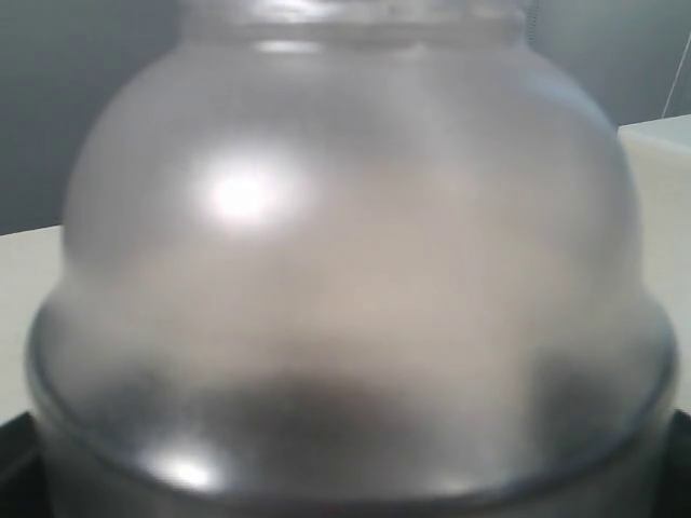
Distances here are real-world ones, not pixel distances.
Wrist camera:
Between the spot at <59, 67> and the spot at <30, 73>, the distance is three centimetres.
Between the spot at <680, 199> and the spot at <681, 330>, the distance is twenty-nine centimetres.
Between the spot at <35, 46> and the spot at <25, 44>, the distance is one centimetre.
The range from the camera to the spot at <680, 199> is sixty centimetres.
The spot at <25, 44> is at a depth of sixty-three centimetres.
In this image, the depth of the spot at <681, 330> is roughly thirty-six centimetres.
